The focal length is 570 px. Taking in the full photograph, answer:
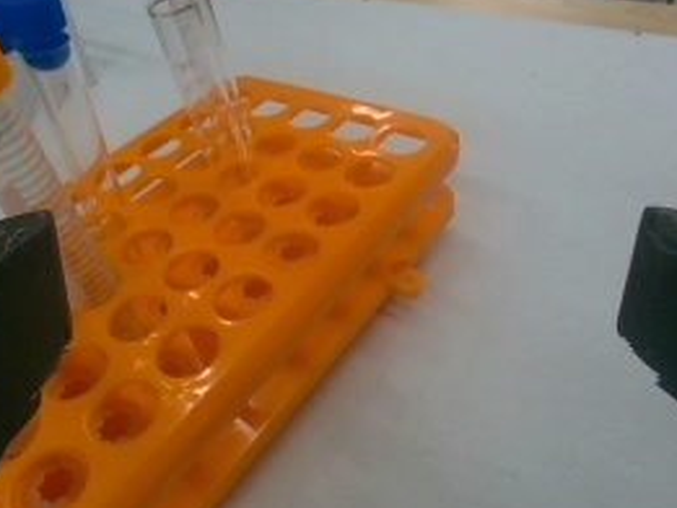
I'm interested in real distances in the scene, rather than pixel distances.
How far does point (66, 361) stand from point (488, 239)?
0.548 feet

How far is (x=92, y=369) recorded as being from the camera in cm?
15.8

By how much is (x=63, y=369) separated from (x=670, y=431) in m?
0.175

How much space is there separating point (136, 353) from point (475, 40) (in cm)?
31.5

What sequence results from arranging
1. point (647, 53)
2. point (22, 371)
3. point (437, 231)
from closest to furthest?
point (22, 371) → point (437, 231) → point (647, 53)

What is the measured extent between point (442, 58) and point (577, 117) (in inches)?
4.05

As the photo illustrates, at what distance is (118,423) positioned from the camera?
0.480ft

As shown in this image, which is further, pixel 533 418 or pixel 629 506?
pixel 533 418

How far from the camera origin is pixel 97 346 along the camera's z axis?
6.19 inches

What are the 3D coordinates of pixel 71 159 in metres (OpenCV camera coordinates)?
(-0.086, -0.031, 0.176)

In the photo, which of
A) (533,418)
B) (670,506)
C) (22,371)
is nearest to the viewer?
(22,371)

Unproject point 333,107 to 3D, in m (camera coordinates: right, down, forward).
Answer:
(-0.002, -0.062, 0.237)

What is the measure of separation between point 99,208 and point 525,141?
8.07 inches

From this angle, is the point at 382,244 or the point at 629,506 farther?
the point at 382,244

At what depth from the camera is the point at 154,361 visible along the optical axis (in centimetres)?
15.2

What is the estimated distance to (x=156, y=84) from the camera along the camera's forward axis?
0.384 metres

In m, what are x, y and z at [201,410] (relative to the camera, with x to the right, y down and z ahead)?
(-0.035, 0.039, 0.141)

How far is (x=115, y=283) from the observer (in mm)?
172

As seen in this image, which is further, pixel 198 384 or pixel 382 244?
pixel 382 244

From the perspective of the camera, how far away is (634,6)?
43.4 centimetres

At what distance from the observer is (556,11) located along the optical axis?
44.3cm

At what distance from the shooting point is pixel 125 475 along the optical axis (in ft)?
0.422
